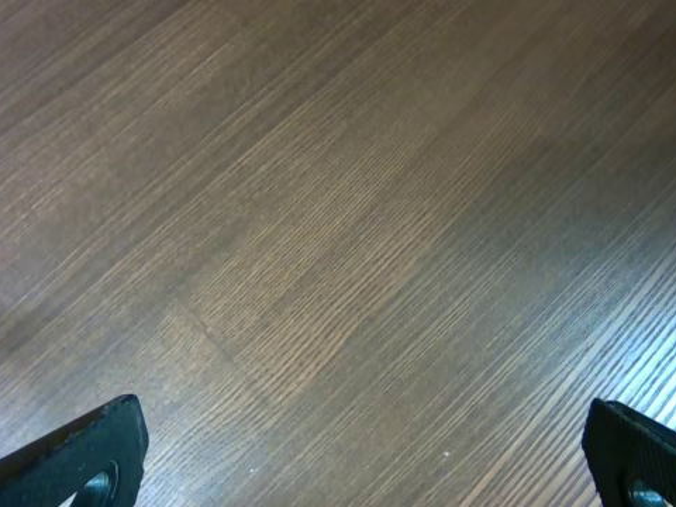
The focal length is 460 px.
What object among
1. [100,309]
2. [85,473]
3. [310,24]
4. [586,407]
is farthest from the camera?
[310,24]

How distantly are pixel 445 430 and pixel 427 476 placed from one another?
0.030 meters

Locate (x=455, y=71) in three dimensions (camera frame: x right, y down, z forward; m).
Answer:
(0.086, -0.133, 0.326)

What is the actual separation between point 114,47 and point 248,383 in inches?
10.24

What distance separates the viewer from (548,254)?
0.982 feet

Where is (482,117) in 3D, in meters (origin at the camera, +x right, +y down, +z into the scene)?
(0.104, -0.098, 0.319)

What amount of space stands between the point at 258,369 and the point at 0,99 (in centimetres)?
26.6

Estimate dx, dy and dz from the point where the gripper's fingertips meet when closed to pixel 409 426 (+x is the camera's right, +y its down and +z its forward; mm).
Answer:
(38, 74, 191)

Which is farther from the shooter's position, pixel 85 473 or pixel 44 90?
pixel 44 90

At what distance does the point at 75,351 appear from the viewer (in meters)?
0.307

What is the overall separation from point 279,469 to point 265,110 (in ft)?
0.786

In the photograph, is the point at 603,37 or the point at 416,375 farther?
the point at 603,37

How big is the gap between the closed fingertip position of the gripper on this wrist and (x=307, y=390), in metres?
0.207

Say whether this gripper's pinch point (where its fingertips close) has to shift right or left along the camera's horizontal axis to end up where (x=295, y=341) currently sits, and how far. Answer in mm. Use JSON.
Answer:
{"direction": "left", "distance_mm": 35}

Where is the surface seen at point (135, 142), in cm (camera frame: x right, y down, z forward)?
(-14.0, -7.7, 33.0)

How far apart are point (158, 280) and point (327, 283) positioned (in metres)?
0.111

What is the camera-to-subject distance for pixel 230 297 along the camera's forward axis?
1.007 feet

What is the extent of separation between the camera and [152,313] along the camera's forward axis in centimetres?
30.8

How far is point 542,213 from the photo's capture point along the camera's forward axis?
30.5cm

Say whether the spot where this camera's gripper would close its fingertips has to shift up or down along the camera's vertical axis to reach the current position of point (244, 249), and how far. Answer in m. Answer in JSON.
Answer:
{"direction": "up", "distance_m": 0.037}

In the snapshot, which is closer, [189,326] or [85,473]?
[85,473]

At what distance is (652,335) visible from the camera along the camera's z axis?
28.6cm

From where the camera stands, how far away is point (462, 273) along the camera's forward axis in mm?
301

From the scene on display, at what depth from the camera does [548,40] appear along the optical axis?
0.327m

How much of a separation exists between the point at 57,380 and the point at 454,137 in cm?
30.7

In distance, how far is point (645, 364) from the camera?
11.14 inches

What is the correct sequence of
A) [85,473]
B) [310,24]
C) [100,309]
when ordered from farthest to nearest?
1. [310,24]
2. [100,309]
3. [85,473]
